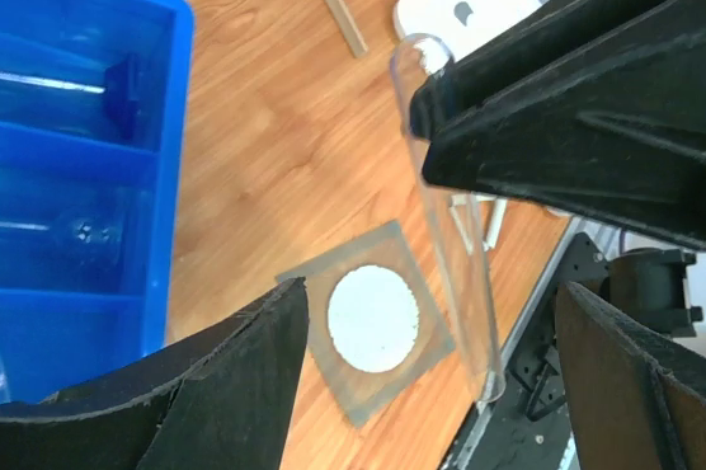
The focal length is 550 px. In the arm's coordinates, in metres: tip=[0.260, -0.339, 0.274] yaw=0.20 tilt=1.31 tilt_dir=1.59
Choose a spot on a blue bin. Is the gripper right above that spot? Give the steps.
Blue bin: pixel (38, 43)
Where the gripper would land: (191, 368)
Gap right in the picture: about -0.123 m
Gap up in the picture: about 0.179 m
Picture right, in the arm's axes = (cos(yaw), sin(yaw)) = (cos(0.20), sin(0.20)) = (0.980, 0.199)
Picture up, in the arm's axes = (-sin(yaw), cos(yaw)) = (-0.199, 0.980)
Move = gap right * picture right + gap up * picture up = -0.123 * (0.980, 0.199) + 0.179 * (-0.199, 0.980) = (-0.156, 0.151) m
Target = tip + move = (0.260, -0.339) + (-0.156, 0.151) = (0.104, -0.188) m
Distance to move = sqrt((-0.156)^2 + 0.151^2) = 0.217 m
Lined up (within 0.02 m)? 0.217 >= 0.02, so no
